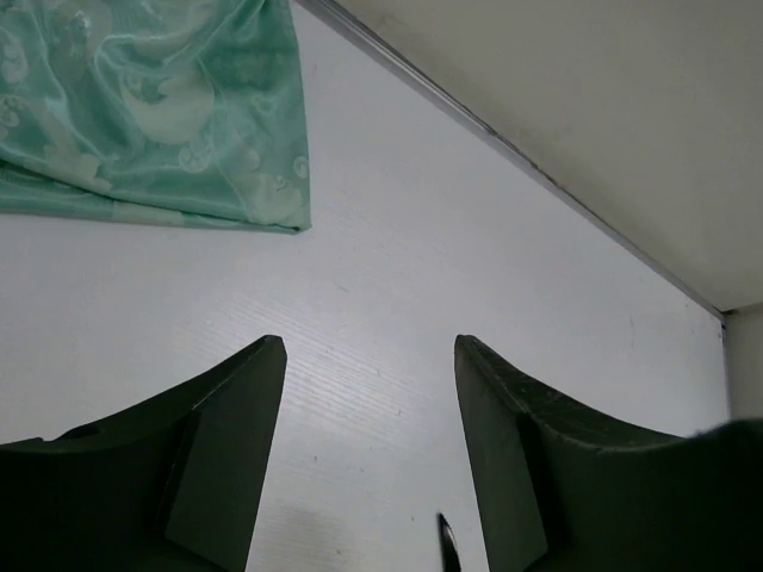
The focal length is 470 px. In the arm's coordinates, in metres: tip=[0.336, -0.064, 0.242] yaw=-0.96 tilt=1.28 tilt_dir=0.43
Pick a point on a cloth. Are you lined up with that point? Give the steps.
Cloth: pixel (155, 112)
Where the gripper would land if it went straight down: (207, 406)
Offset right in the image ≈ -0.070 m
Offset up in the image ≈ 0.205 m
Image right, in the arm's axes = (cos(yaw), sin(yaw)) = (cos(-0.96), sin(-0.96)) = (0.574, -0.819)
Image up, in the arm's axes = (-sin(yaw), cos(yaw)) = (0.819, 0.574)
Move = offset right × image right + offset up × image up = -0.070 × (0.574, -0.819) + 0.205 × (0.819, 0.574) = (0.128, 0.175) m
New position = tip + move = (0.336, -0.064) + (0.128, 0.175) = (0.464, 0.111) m
Distance to move = √(0.128² + 0.175²) = 0.217 m
Lined up (within 0.02 m)? 0.217 ≥ 0.02, so no
